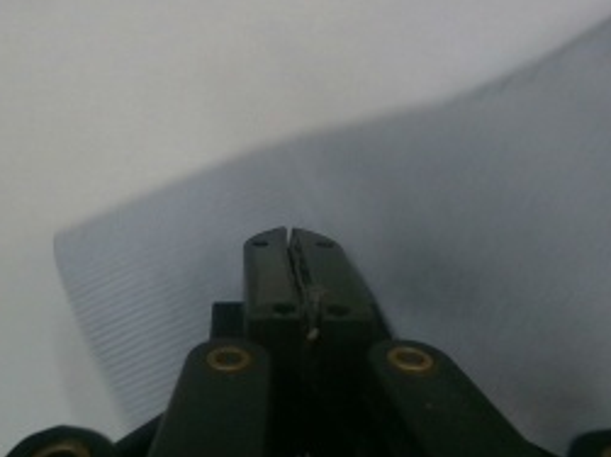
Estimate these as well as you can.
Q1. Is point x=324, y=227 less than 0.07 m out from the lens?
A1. No.

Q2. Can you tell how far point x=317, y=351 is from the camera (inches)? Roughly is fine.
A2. Its depth is about 3 in.

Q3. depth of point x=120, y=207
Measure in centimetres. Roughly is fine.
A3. Roughly 15 cm from the viewpoint.

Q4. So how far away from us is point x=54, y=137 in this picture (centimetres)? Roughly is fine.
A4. Point x=54, y=137 sits about 16 cm away.

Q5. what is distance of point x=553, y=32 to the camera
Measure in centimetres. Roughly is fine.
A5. It's roughly 19 cm from the lens.

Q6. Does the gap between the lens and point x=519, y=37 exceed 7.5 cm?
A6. Yes.

